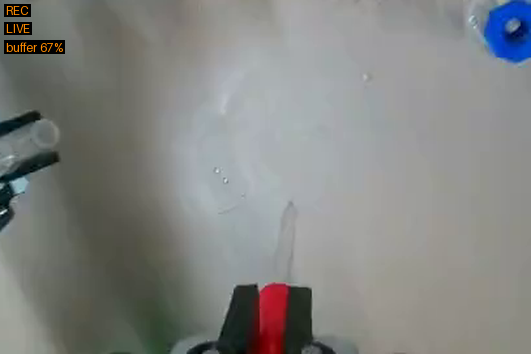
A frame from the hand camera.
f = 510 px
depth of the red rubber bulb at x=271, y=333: 139mm
